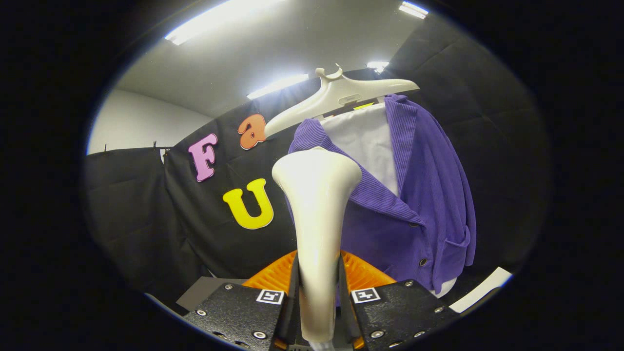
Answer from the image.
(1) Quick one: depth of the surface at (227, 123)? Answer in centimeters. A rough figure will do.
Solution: 89 centimeters
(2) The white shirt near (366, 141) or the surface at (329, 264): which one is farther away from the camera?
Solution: the white shirt near (366, 141)
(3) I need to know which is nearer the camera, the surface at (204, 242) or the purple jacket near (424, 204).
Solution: the purple jacket near (424, 204)
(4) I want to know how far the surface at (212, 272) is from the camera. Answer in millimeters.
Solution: 786 millimeters
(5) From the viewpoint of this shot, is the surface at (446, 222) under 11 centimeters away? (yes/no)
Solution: no
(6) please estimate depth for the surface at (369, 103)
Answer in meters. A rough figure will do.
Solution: 0.29 meters
